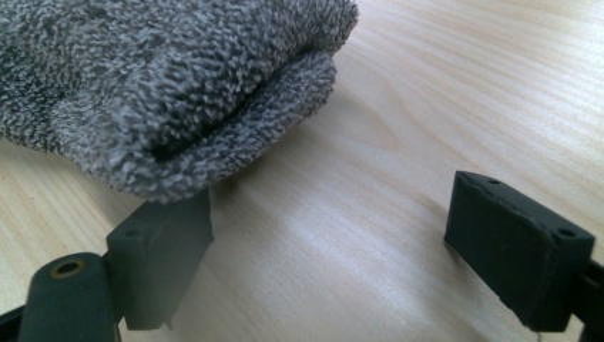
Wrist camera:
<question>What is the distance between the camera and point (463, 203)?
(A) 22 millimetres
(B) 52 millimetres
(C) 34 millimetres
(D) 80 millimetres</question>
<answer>(D) 80 millimetres</answer>
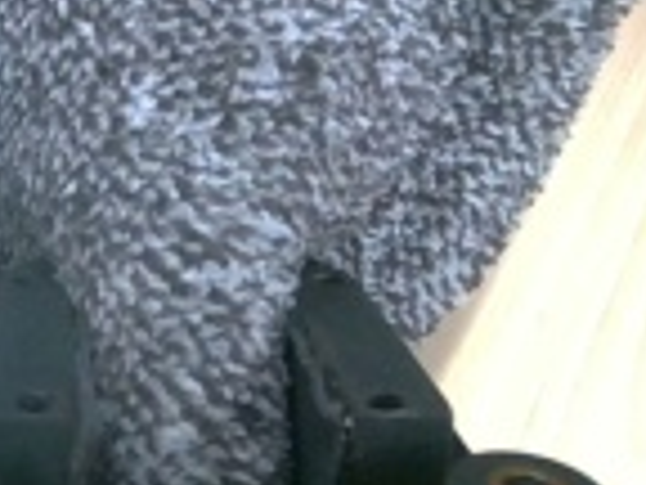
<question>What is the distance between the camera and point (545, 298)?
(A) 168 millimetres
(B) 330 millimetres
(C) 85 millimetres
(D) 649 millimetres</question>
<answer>(A) 168 millimetres</answer>
